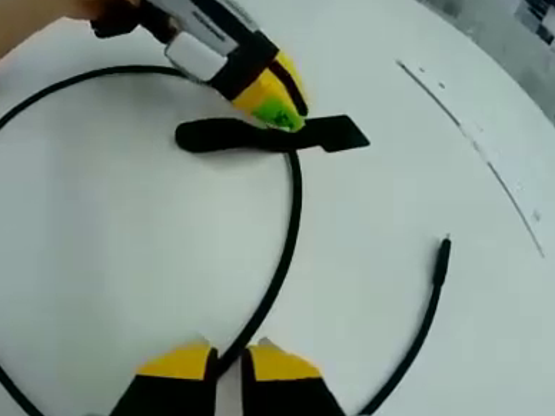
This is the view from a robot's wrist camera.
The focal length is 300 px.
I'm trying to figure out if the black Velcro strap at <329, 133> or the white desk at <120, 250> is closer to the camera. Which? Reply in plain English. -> Depth-wise, of the black Velcro strap at <329, 133> and the white desk at <120, 250>, the nearer is the white desk.
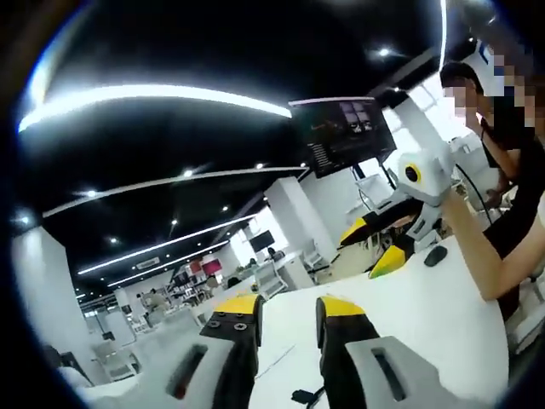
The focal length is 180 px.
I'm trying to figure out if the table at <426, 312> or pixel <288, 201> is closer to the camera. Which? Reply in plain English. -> Depth-wise, of the table at <426, 312> and pixel <288, 201>, the nearer is the table at <426, 312>.
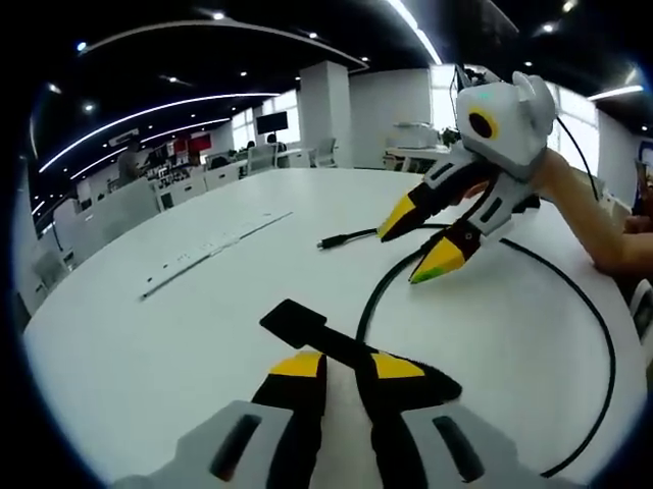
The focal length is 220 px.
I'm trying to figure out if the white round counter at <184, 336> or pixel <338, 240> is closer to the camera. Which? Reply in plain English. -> Depth-wise, of the white round counter at <184, 336> and pixel <338, 240>, the nearer is the white round counter at <184, 336>.
